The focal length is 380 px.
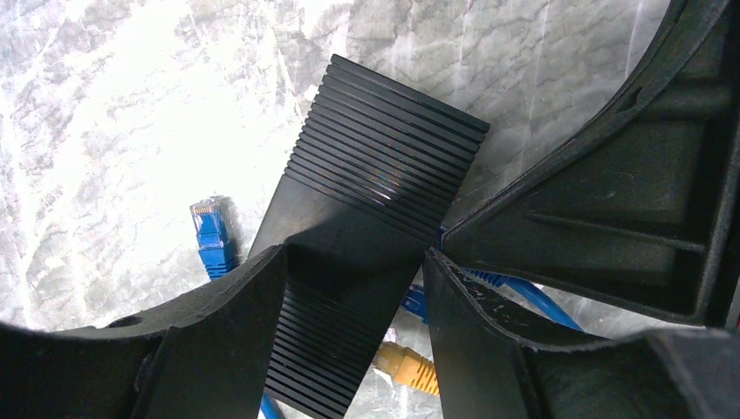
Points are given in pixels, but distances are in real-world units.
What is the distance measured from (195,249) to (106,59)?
0.095 m

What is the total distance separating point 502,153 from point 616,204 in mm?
63

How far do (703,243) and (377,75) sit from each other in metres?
0.115

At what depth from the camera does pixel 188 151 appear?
0.580 ft

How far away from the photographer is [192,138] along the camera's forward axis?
0.575ft

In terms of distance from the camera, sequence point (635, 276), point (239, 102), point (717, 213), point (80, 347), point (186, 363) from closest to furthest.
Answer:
1. point (80, 347)
2. point (186, 363)
3. point (717, 213)
4. point (635, 276)
5. point (239, 102)

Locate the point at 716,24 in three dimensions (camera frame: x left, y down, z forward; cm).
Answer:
(-8.8, -4.8, 9.5)

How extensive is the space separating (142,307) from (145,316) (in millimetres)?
136

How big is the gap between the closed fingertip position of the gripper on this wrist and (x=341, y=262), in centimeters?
0.6

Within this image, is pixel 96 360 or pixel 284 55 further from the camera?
pixel 284 55

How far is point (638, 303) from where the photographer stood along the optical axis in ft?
0.380

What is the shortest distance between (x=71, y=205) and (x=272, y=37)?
0.423 feet

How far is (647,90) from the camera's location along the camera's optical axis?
0.100 m

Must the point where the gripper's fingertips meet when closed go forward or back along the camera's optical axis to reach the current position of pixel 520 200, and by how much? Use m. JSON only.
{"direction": "back", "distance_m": 0.019}

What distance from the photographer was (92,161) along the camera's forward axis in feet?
0.587

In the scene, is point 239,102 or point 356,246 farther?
point 239,102

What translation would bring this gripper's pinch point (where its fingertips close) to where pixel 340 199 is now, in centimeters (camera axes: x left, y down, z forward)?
(0.5, -2.2, -0.1)

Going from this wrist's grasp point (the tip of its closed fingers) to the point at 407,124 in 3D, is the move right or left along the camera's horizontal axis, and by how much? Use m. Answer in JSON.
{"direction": "right", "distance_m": 0.020}

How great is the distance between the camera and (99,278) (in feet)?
0.625

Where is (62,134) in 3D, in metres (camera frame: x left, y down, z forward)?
(0.146, -0.037, 0.177)

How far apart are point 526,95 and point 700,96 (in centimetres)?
7.6

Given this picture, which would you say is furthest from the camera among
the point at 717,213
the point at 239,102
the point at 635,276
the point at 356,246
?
the point at 239,102

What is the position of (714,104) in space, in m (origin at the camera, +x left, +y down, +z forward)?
(-0.089, -0.028, 0.096)

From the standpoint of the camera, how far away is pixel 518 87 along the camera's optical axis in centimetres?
16.7

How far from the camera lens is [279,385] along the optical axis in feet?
0.525

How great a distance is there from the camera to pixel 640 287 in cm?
12.0

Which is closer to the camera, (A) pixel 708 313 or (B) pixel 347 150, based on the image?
(A) pixel 708 313
